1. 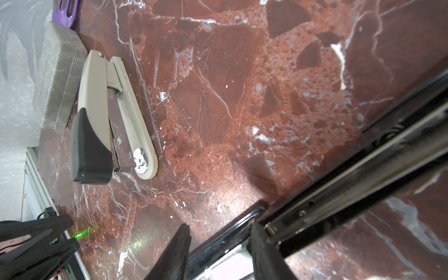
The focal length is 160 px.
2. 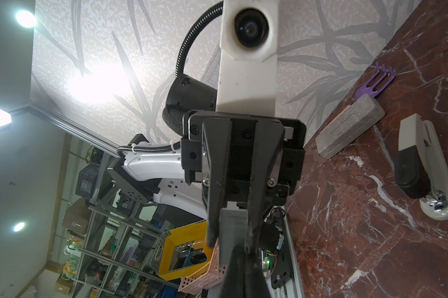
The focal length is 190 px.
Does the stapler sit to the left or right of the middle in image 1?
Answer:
Left
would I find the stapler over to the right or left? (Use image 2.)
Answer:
Right
